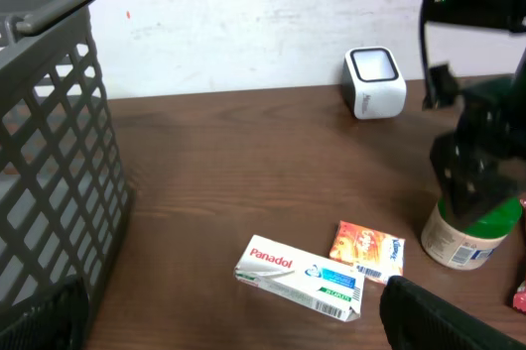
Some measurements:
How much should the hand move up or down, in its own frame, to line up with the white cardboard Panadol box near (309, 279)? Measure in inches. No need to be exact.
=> down: 7 in
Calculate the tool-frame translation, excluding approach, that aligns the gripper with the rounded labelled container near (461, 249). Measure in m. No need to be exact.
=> right: 0.24 m; down: 0.14 m
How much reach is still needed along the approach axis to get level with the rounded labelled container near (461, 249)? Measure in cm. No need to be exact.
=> ~19 cm
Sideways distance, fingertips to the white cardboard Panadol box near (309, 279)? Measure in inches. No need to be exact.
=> right: 3 in
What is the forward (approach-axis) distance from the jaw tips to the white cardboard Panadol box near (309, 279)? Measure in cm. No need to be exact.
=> ~18 cm
